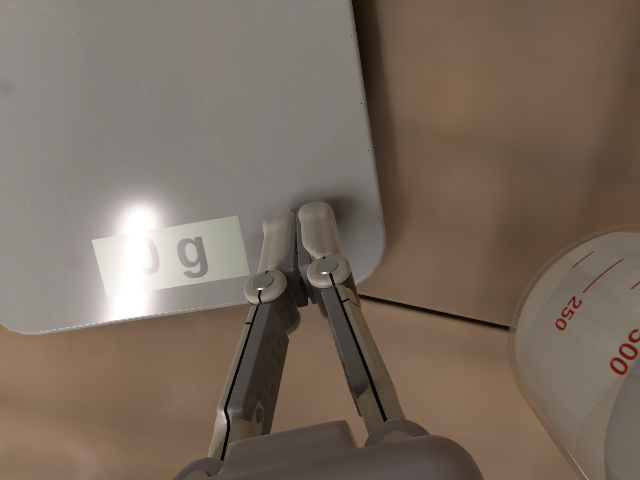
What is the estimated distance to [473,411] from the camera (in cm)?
17.8

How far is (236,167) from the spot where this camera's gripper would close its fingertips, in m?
0.044

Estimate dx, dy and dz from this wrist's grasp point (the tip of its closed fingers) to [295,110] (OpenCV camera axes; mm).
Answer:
(-3, -51, 13)

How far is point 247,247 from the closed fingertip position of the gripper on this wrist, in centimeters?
3.2

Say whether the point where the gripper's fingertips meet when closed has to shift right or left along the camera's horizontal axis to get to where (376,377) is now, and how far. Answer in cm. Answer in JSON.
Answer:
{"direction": "right", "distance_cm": 1.7}

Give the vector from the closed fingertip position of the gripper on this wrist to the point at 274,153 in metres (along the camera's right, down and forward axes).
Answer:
(-0.011, -0.036, 0.016)

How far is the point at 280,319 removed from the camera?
0.106 m

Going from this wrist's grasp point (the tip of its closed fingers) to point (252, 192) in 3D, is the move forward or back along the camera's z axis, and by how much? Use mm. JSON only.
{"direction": "forward", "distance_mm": 19}

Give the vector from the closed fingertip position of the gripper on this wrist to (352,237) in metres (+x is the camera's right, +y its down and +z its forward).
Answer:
(0.018, -0.004, 0.020)

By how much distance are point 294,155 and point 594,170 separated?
0.121 metres

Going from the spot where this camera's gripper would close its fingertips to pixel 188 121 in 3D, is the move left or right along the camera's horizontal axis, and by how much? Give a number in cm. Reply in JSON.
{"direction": "left", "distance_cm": 4.3}

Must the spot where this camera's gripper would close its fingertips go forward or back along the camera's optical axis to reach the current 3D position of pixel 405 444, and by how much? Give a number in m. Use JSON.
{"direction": "back", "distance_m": 0.075}

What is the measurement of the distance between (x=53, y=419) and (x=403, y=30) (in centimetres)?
23.9

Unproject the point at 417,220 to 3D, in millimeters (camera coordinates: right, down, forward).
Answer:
(41, -8, 165)

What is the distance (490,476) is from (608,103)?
17.1 cm

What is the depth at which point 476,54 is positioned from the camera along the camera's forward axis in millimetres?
153

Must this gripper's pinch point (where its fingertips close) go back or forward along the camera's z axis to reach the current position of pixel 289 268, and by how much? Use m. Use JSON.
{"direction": "back", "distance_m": 0.020}

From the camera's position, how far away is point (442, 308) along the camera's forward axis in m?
0.171

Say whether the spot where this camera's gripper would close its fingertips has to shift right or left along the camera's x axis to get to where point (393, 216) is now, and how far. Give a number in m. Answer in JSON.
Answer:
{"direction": "right", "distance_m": 0.037}

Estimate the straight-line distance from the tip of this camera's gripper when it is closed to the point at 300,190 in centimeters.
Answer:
2.8
